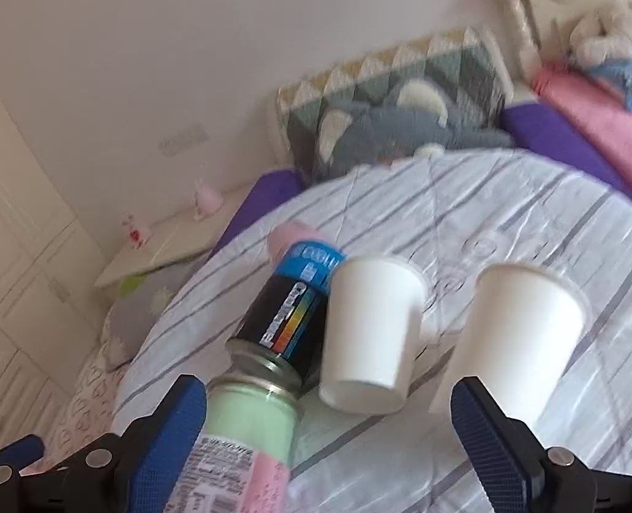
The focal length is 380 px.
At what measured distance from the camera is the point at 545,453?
0.215 ft

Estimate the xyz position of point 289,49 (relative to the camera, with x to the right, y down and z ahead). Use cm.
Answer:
(-9.2, -71.1, 115.4)

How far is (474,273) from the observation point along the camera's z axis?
0.928ft

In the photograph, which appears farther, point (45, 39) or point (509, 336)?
point (45, 39)

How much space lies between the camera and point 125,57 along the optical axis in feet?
4.116

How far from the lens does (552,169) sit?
1.123 ft

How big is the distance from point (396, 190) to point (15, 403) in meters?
1.878

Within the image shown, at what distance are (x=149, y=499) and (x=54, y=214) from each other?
7.212 ft

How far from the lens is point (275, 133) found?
1.168 m

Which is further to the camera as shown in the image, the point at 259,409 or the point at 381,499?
the point at 259,409

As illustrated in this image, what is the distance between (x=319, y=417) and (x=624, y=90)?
1.000 m

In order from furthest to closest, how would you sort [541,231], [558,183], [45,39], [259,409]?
1. [45,39]
2. [558,183]
3. [541,231]
4. [259,409]

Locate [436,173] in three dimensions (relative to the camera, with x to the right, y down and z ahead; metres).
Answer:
(0.145, -0.103, 0.438)

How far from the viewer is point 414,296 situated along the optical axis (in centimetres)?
23.8

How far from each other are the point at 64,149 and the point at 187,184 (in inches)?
30.36

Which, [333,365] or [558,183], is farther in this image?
[558,183]

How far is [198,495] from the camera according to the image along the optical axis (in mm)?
157

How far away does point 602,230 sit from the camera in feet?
0.813

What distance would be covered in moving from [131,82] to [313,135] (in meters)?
0.866

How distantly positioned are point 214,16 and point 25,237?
4.637 ft

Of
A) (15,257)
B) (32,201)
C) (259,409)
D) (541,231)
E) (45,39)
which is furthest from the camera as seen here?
(32,201)

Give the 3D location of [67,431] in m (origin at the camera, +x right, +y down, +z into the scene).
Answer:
(-0.963, 0.645, 1.101)

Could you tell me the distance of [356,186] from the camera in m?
0.502
